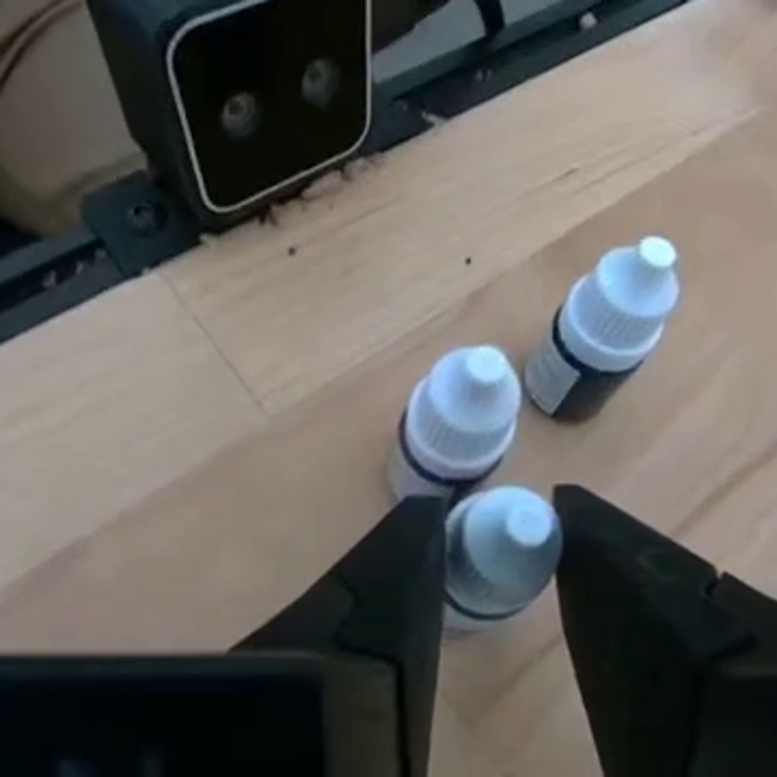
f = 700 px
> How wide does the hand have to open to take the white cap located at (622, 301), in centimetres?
1.6 cm
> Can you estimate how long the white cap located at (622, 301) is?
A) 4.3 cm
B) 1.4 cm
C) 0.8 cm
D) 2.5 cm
D) 2.5 cm
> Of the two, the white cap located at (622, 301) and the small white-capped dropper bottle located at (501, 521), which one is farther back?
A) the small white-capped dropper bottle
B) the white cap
B) the white cap
